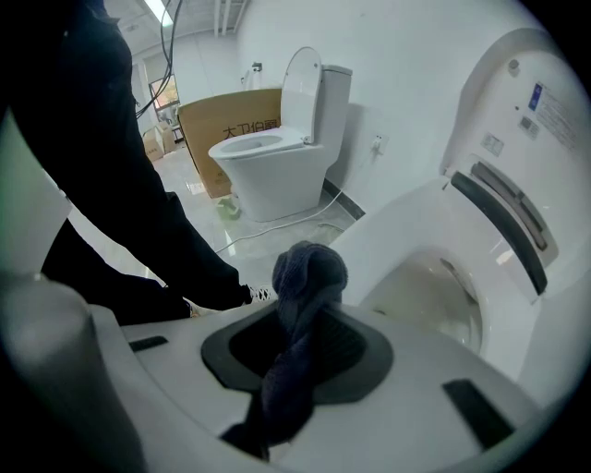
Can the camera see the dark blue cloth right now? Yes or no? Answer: yes
